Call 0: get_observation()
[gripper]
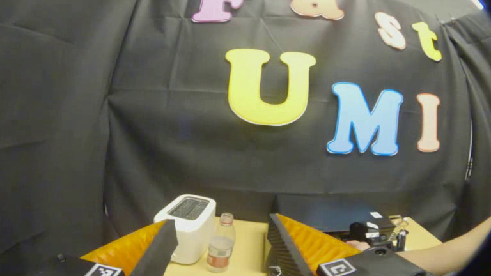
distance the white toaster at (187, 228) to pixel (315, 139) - 56 centimetres.
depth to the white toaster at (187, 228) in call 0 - 44 centimetres.
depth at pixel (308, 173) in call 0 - 75 centimetres.
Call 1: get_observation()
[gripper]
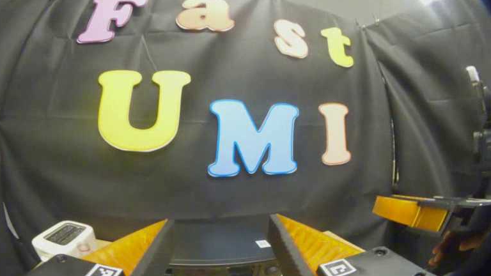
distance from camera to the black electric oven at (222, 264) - 37 centimetres.
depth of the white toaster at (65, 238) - 34 centimetres.
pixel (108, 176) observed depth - 58 centimetres.
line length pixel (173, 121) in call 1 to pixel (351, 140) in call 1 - 84 centimetres.
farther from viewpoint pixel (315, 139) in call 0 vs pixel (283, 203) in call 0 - Pixel (315, 139) in call 0.
